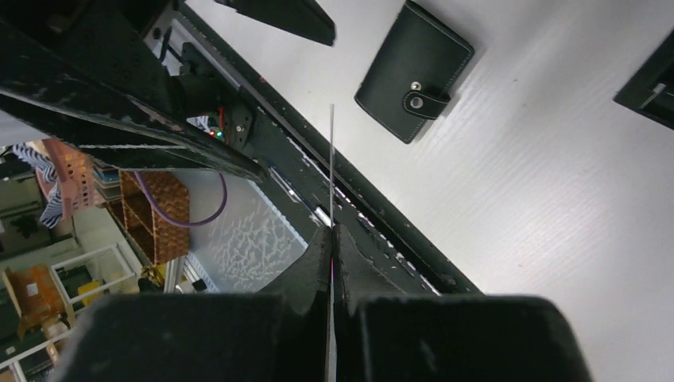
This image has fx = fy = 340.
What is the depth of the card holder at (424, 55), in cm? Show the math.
Real size ≈ 10.3 cm
Opposite edges: (385, 127), (442, 24)
Apparent size = √((442 − 385)² + (127 − 24)²) = 118 px
Distance from the camera = focal length × real size ÷ apparent size = 340 × 10.3 ÷ 118 = 29.7 cm
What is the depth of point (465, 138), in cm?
31.0
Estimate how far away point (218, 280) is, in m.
0.750
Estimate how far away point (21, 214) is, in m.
4.533
